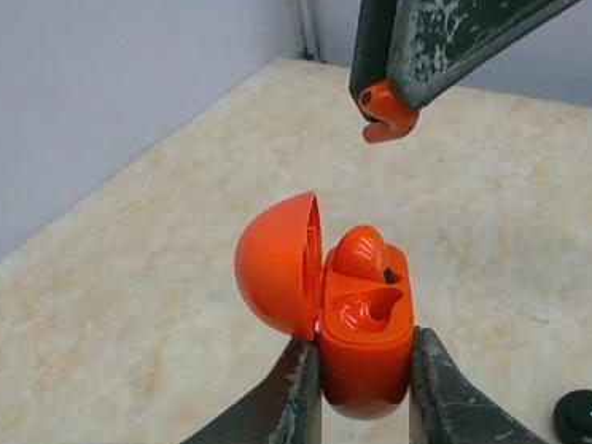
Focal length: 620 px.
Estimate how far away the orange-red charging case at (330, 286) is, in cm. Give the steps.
Actual size ≈ 4.7 cm
Edges: (267, 210), (408, 378)
Apparent size = √((408 - 267)² + (378 - 210)²) = 219 px
Distance = focal length · actual size / apparent size = 620 · 4.7 / 219 = 13.3 cm
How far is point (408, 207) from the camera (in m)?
0.636
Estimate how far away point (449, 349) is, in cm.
49.7
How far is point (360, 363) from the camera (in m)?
0.124
